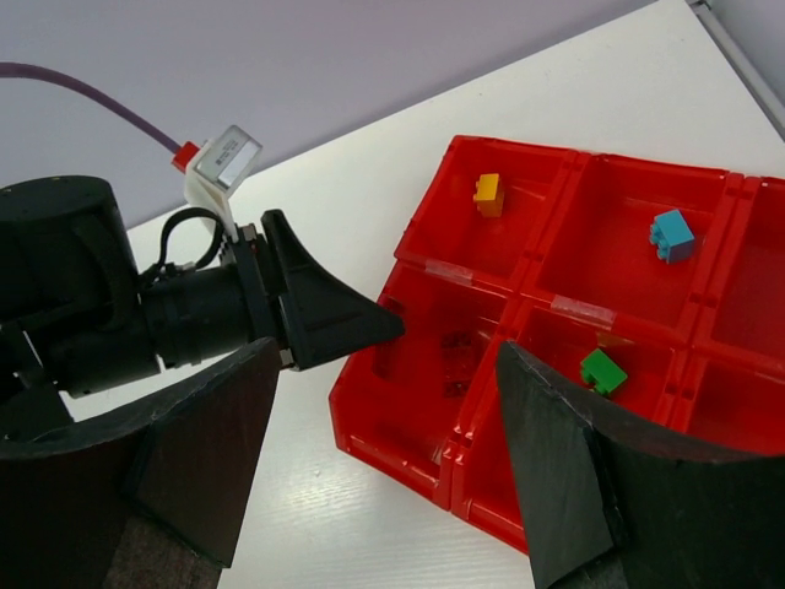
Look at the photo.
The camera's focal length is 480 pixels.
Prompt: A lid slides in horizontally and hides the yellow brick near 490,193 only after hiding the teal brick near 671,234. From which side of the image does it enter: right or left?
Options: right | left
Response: right

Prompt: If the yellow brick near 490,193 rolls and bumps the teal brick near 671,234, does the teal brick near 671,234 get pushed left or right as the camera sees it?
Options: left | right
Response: right

